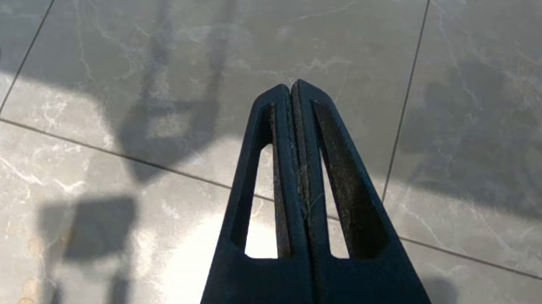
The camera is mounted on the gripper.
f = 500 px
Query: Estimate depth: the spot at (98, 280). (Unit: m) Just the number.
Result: 0.686
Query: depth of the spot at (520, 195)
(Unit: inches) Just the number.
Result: 26.6
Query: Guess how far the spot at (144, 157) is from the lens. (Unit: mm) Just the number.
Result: 726
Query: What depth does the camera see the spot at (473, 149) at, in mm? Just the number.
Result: 696
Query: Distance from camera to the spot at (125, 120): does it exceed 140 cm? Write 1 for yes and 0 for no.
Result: 0
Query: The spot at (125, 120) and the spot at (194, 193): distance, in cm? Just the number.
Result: 15.6
